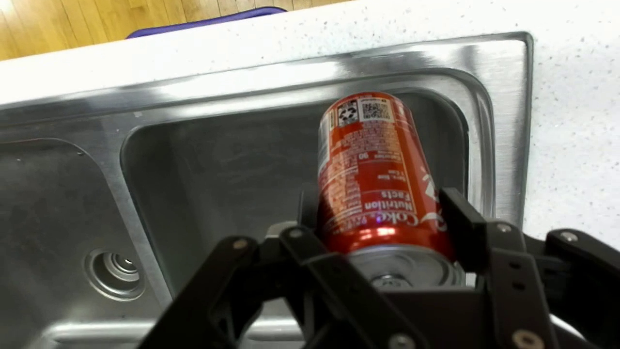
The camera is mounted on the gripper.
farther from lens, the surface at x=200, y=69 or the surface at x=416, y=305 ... the surface at x=200, y=69
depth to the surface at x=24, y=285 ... 63.5 centimeters
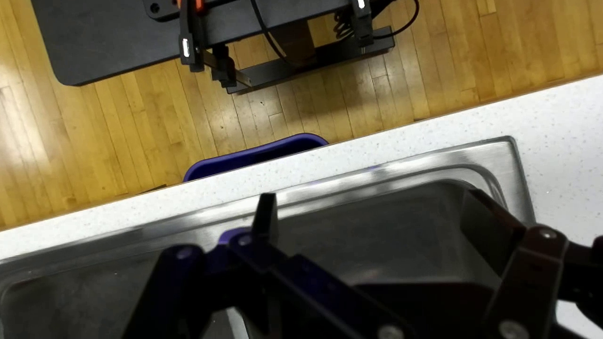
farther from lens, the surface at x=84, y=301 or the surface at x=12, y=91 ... the surface at x=12, y=91
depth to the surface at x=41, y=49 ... 146.5 centimeters
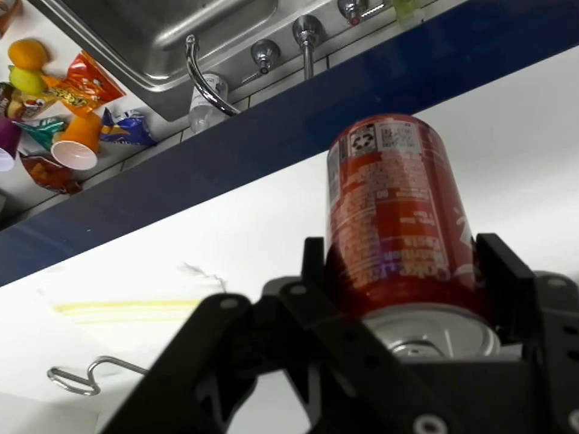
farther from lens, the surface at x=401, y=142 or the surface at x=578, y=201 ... the surface at x=578, y=201
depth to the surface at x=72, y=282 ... 36.0 centimeters
